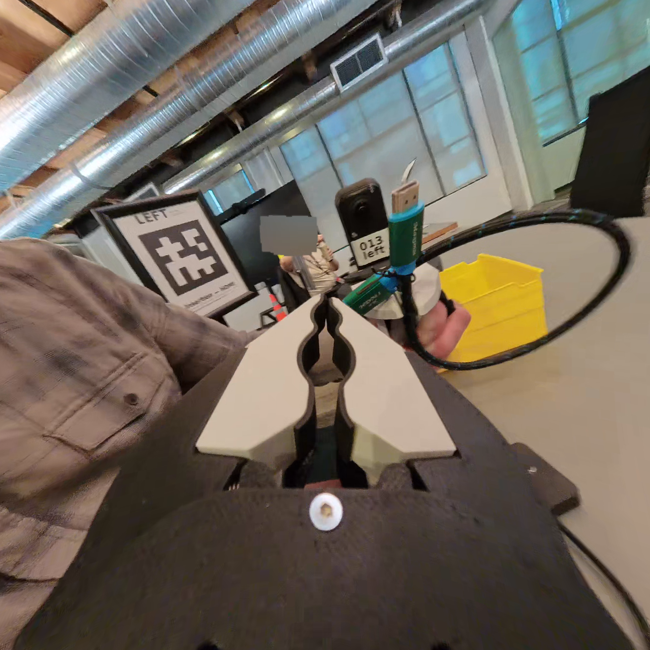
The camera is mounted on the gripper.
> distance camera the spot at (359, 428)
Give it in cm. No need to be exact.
7 cm
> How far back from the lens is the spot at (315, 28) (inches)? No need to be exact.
99 in
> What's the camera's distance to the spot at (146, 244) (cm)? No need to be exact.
60 cm
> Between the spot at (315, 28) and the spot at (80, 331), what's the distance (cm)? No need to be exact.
356 cm
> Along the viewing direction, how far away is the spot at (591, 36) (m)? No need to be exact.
3.76 m
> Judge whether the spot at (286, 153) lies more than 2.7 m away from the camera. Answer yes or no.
yes
